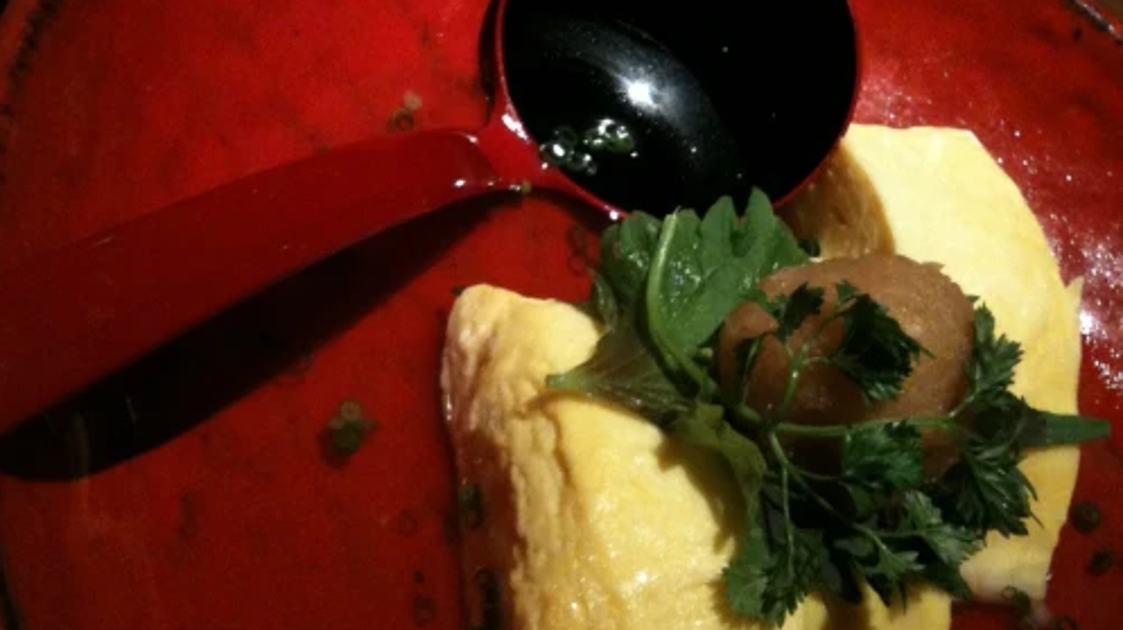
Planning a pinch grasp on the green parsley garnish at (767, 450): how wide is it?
4.3 cm
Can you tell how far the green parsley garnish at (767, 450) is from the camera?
25.2 cm
